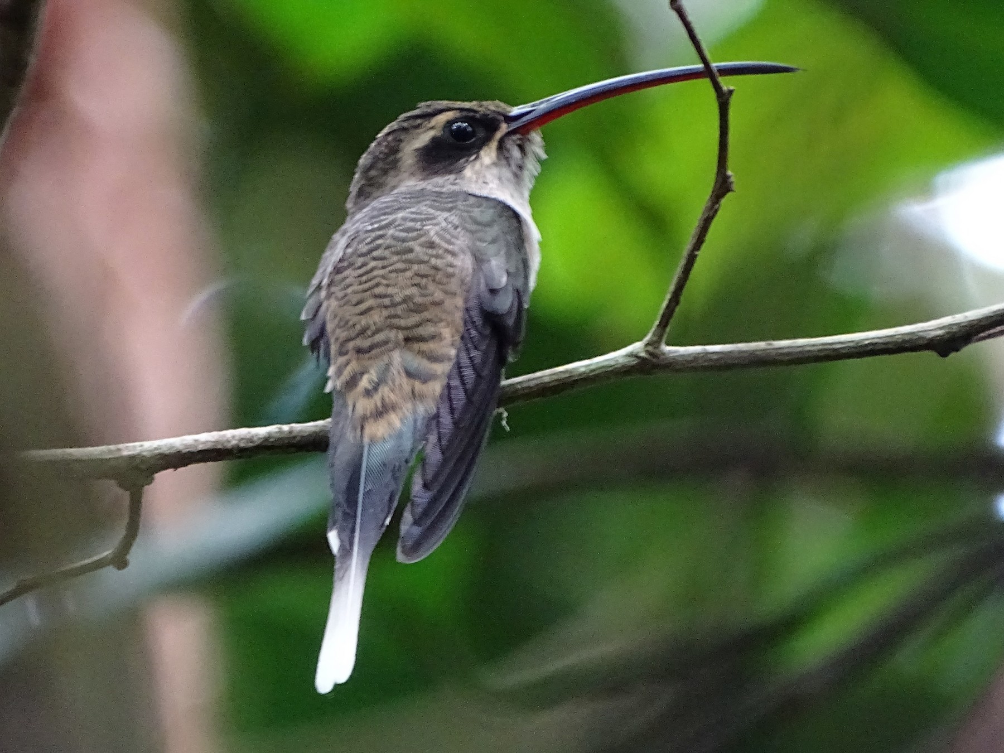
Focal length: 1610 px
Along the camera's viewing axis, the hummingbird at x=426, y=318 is 21.8 centimetres out.
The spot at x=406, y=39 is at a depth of 24.1 centimetres.
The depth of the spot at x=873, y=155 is 25.9 centimetres.
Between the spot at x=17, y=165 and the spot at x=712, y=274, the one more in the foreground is the spot at x=17, y=165.
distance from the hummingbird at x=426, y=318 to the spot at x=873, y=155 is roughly 8.5 centimetres
